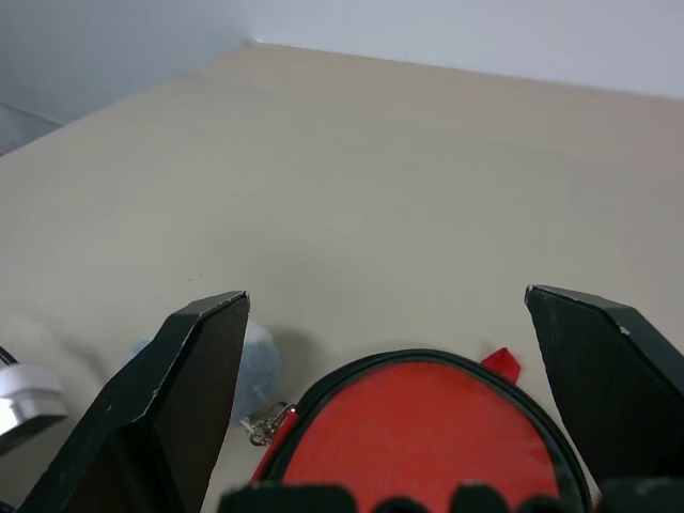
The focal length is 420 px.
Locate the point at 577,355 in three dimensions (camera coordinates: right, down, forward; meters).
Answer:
(0.047, 0.019, 0.082)

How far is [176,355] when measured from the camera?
6.7 cm

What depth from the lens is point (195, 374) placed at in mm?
70

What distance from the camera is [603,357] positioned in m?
0.07

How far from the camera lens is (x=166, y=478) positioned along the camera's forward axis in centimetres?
6.1

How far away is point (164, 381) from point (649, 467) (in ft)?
0.24

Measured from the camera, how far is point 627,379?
68 millimetres

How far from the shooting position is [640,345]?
2.65 inches

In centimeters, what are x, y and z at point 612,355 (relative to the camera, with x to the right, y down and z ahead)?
(4.7, 1.7, 7.1)

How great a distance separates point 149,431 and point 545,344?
82mm

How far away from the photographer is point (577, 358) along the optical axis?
0.08 metres

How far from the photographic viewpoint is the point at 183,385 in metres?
0.07

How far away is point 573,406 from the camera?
0.08 m

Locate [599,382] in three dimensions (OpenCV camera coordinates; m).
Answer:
(0.047, 0.022, 0.074)
